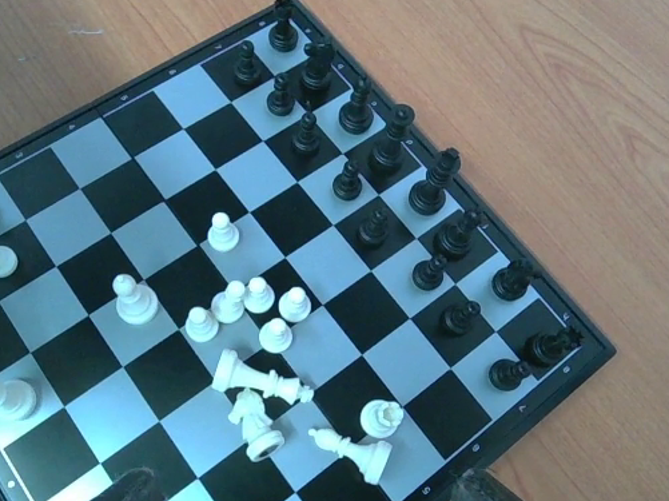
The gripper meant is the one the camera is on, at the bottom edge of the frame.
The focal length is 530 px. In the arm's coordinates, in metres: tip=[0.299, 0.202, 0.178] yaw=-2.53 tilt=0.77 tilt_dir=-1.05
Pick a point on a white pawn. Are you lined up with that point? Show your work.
White pawn: at (0, 262)
Going straight down, the gripper lands at: (280, 490)
Offset right in the image: about -0.138 m
Offset up in the image: about 0.103 m
Image right, in the arm's axes = (cos(yaw), sin(yaw)) = (cos(-2.53), sin(-2.53)) = (-0.819, -0.574)
Image up, in the arm's axes = (-sin(yaw), cos(yaw)) = (0.574, -0.819)
Move = offset right * image right + offset up * image up = -0.138 * (-0.819, -0.574) + 0.103 * (0.574, -0.819) = (0.172, -0.005) m
Target = tip + move = (0.299, 0.202) + (0.172, -0.005) = (0.471, 0.197) m
Length of the move = sqrt(0.172^2 + (-0.005)^2) = 0.172 m
Lined up (within 0.02 m)? 0.172 >= 0.02, so no
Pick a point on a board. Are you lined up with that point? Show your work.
Board: at (112, 191)
Going straight down, the gripper lands at: (280, 490)
Offset right in the image: about -0.091 m
Offset up in the image: about 0.147 m
Image right, in the arm's axes = (cos(yaw), sin(yaw)) = (cos(-2.53), sin(-2.53)) = (-0.819, -0.574)
Image up, in the arm's axes = (-sin(yaw), cos(yaw)) = (0.574, -0.819)
Move = offset right * image right + offset up * image up = -0.091 * (-0.819, -0.574) + 0.147 * (0.574, -0.819) = (0.159, -0.068) m
Target = tip + move = (0.299, 0.202) + (0.159, -0.068) = (0.458, 0.134) m
Length of the move = sqrt(0.159^2 + (-0.068)^2) = 0.173 m
Lined up (within 0.02 m)? 0.173 >= 0.02, so no
